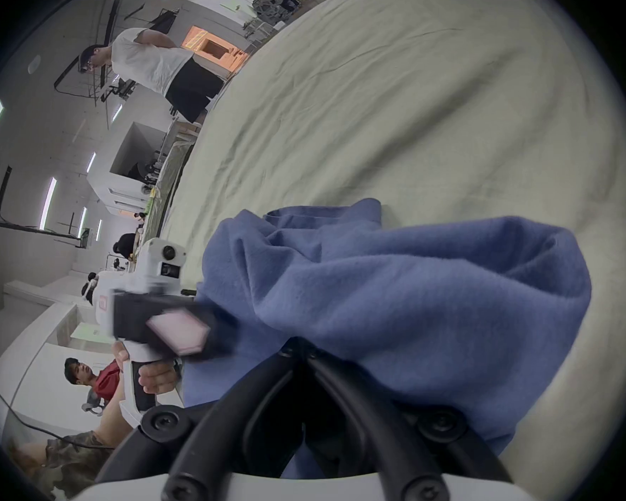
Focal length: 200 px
<question>What's the length of the vector from the blue short-sleeved shirt at (386, 288) to the spot at (419, 212) (cm)? No need to be exact.</question>
<answer>5 cm</answer>
<question>Can you measure the spot at (140, 286) to the spot at (314, 232) (cm)? No need to be exact.</question>
<answer>16 cm</answer>
<question>Tell me how much more distant the spot at (314, 232) is than the blue short-sleeved shirt at (386, 288). In cm, please. No need to be exact.</question>
<answer>4 cm</answer>
<question>In this photo, does the spot at (333, 292) lie less than 10 cm from the point the shot was taken from? (yes/no)</question>
<answer>yes</answer>
<question>Need the closer of the spot at (419, 212) and the spot at (140, 286) to the camera.</question>
<answer>the spot at (419, 212)</answer>
<question>Give the depth of the spot at (355, 200) relative to the camera. In cm, please. No need to be exact.</question>
<answer>11 cm</answer>
<question>I need to know: is the spot at (392, 272) over 10 cm from the camera? (yes/no)</question>
<answer>no</answer>
